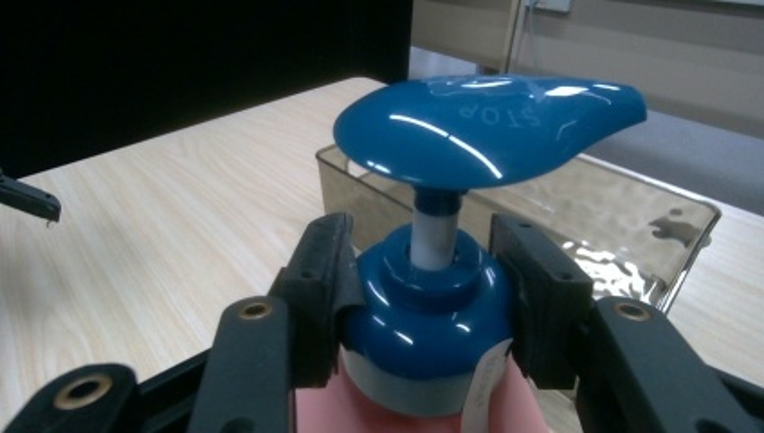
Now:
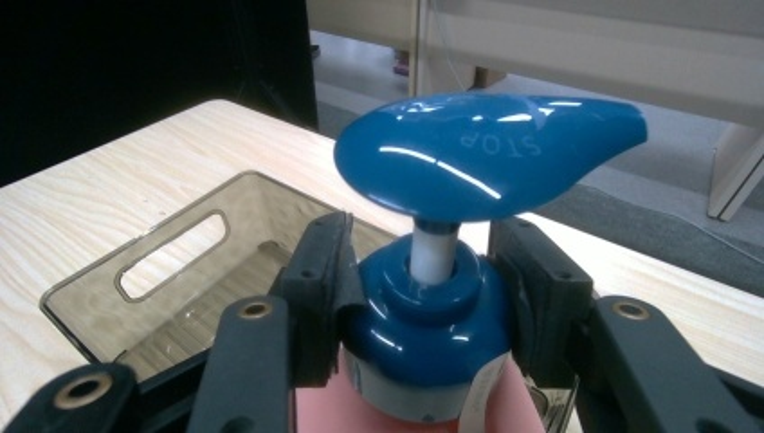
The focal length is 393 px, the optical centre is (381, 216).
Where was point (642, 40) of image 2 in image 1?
[745, 69]
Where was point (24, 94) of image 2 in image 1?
[189, 72]
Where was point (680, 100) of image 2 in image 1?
out of view
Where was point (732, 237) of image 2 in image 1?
out of view
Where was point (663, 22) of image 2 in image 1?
out of view
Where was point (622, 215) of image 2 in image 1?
hidden
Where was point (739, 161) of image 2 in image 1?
out of view
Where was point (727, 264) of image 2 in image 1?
out of view
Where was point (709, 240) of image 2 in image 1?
out of view
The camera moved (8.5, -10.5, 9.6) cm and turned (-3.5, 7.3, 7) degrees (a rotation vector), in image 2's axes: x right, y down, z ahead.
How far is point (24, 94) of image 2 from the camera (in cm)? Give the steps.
Same point in image 1: (189, 72)
Lens distortion: small
Corrected for the turn = (189, 72) rotated by (3.5, -7.3, -7) degrees = (97, 62)
Disparity in x = 97 - 24 = 73 px
Pixels from centre = 97 - 381 = -284 px
Depth = (focal length * move right - pixels from centre * move ahead) / disparity = (393 * 8.5 - (-284) * 9.6) / 73 = (3340.5 - (-2726.4)) / 73 = 6066.9 / 73 = 83.1 cm
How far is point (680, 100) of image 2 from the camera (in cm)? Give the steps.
Same point in image 1: out of view, so can't triangulate
Depth by eye: about 117.3 cm
